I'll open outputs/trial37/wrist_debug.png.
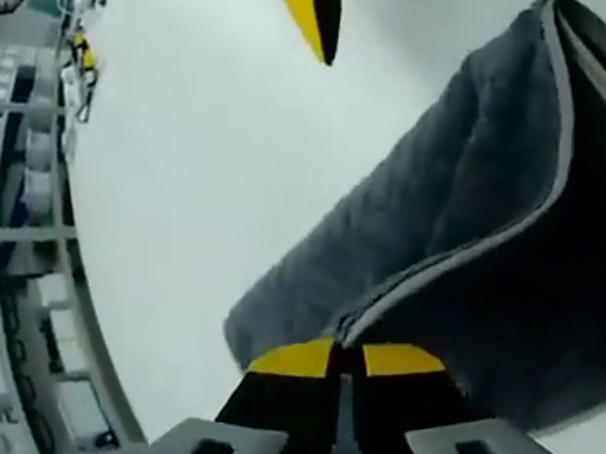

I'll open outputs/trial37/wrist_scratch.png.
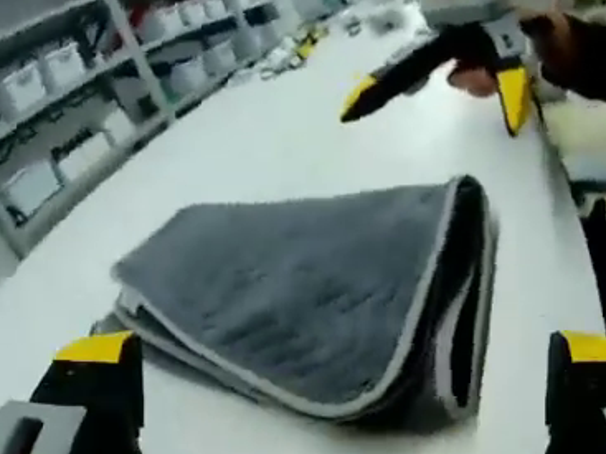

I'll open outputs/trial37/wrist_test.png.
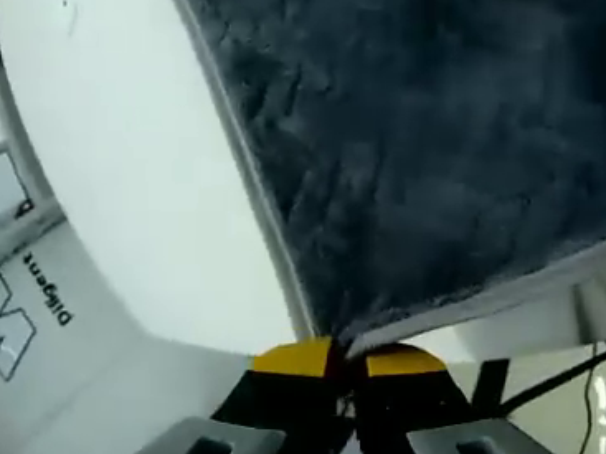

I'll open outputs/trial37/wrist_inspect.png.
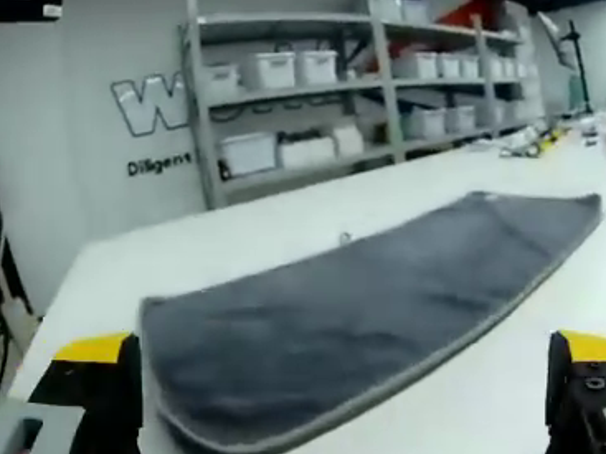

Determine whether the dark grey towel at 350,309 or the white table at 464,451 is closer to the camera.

The white table

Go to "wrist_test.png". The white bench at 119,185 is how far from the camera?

39.6 centimeters

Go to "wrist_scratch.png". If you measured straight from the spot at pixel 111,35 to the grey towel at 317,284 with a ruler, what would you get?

341.6 centimeters

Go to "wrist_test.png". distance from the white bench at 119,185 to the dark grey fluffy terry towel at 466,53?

40.7 centimeters

